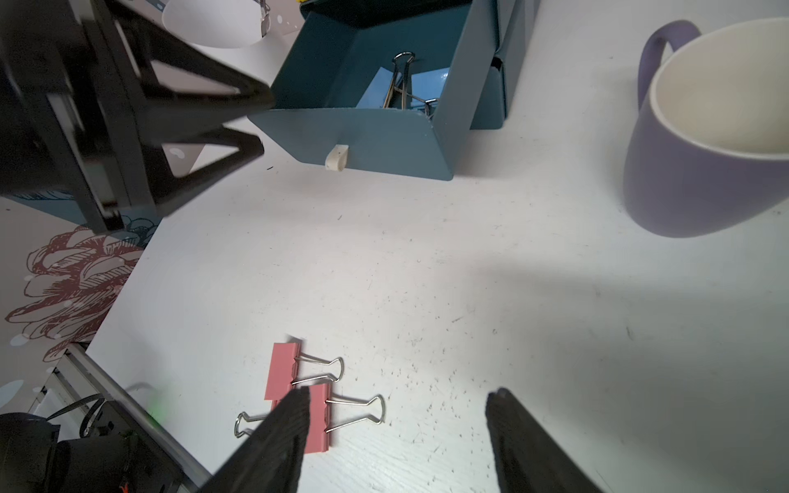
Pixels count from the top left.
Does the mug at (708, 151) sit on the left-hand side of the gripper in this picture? No.
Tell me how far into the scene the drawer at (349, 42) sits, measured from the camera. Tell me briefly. It's about 319 mm away.
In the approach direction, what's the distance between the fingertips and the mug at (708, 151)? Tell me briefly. 74 mm.
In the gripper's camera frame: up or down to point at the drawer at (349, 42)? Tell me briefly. Up, as the camera sees it.
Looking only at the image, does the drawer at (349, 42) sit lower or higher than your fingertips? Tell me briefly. In the image, the drawer at (349, 42) appears higher than the fingertips.
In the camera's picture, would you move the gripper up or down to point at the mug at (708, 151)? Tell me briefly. Up, in its own frame.
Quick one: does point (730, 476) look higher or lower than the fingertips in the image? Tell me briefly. Point (730, 476) is lower in the image.
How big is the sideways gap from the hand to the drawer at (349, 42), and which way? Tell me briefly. Something like 56 mm to the left.
